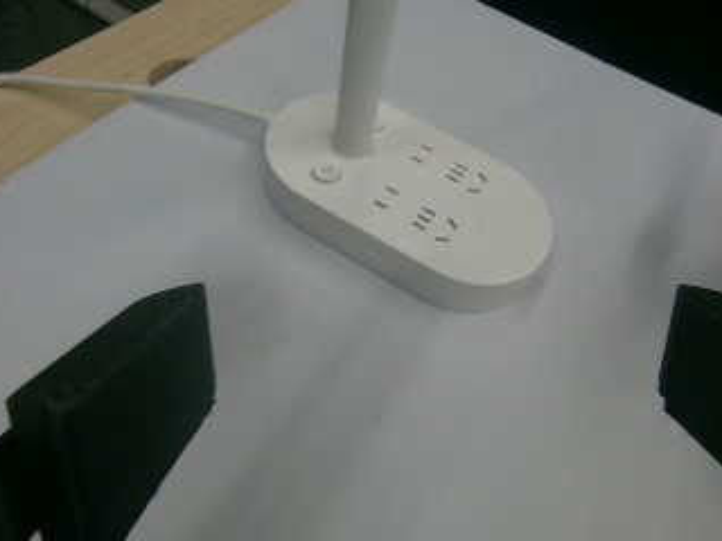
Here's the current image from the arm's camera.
* **greater camera distance (the point at 219,125, the upright stem at 364,68):** The point at 219,125
* **the point at 129,492 or the point at 443,147 farther away:** The point at 443,147
* **the point at 443,147 distance from the upright stem at 364,68:** 0.08 m
* **the point at 7,50 → the point at 707,240 length:** 1.77 m
* **distance from camera to the point at 420,454:** 0.23 m
